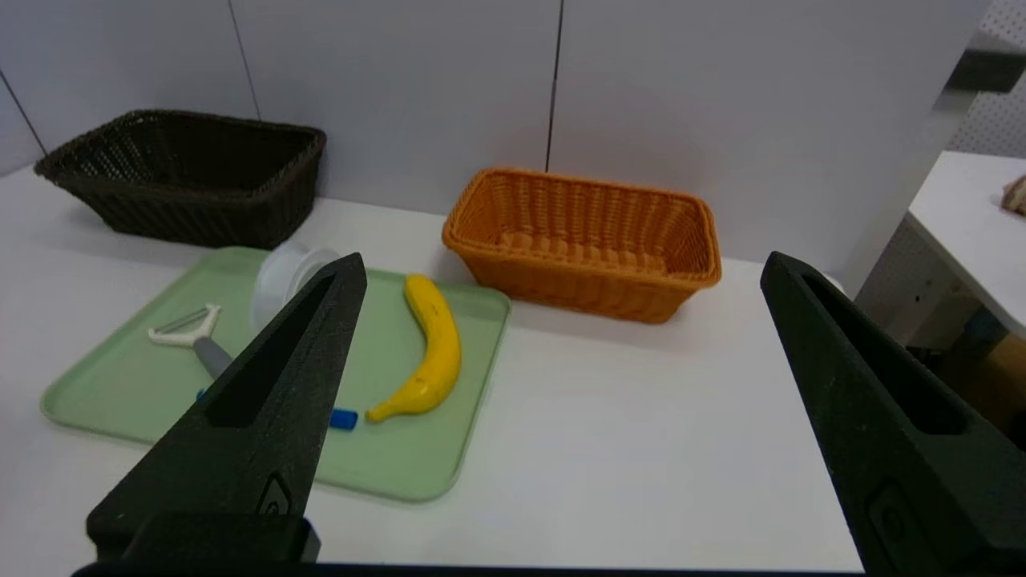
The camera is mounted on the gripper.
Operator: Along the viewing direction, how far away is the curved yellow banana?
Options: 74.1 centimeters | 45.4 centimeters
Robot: 45.4 centimeters
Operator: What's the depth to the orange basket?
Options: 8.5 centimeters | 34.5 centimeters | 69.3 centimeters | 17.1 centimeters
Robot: 69.3 centimeters
